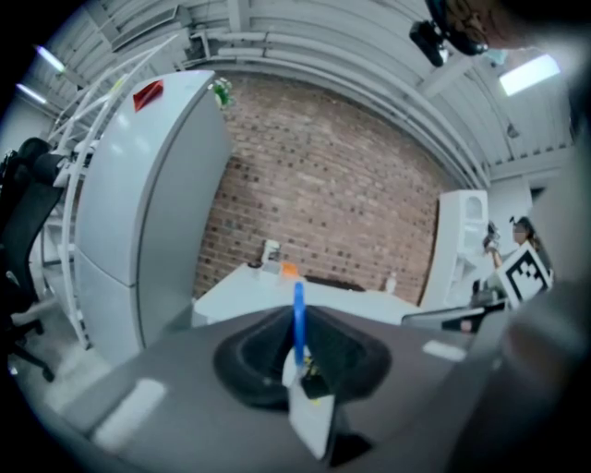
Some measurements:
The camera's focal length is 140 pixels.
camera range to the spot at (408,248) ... 1.110 metres
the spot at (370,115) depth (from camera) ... 1.054 metres
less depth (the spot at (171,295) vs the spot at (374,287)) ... the spot at (171,295)
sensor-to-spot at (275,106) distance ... 0.913 metres
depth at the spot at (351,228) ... 1.009 metres
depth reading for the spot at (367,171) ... 1.034 metres
